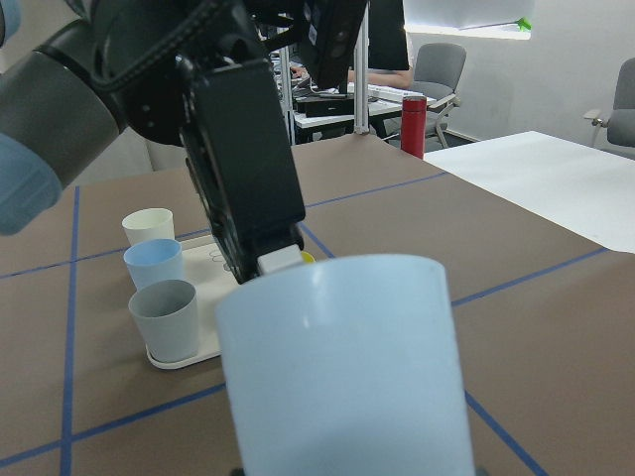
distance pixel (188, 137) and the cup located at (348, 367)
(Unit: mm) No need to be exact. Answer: about 130 millimetres
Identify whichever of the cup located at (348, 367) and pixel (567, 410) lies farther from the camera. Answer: pixel (567, 410)
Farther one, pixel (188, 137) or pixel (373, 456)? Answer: pixel (188, 137)
